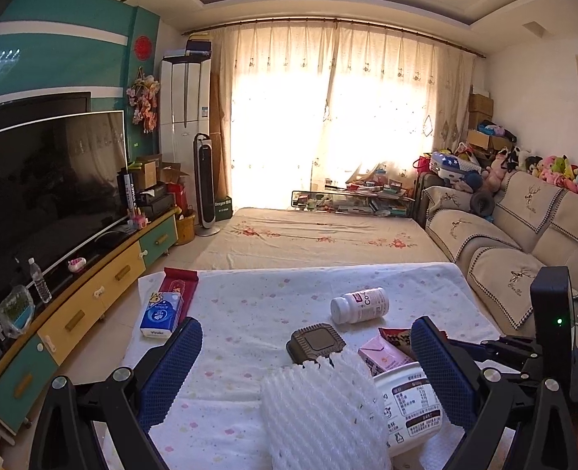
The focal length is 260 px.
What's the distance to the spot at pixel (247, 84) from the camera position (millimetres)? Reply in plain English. The spot at pixel (247, 84) is at a depth of 2459 millimetres.
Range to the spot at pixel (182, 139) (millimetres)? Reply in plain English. The camera is separated from the spot at pixel (182, 139) by 2223 millimetres.
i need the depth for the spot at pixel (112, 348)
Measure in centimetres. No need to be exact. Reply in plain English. The distance between the lens and the spot at pixel (112, 348) is 107 centimetres.
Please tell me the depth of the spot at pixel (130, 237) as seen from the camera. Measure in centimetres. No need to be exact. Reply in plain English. From where the picture was taken, the spot at pixel (130, 237) is about 149 centimetres away.
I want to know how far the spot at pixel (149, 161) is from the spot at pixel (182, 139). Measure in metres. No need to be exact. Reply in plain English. Measured point to point, the spot at pixel (149, 161) and the spot at pixel (182, 139) are 0.56 metres apart.
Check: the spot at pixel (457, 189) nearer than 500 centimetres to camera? Yes.
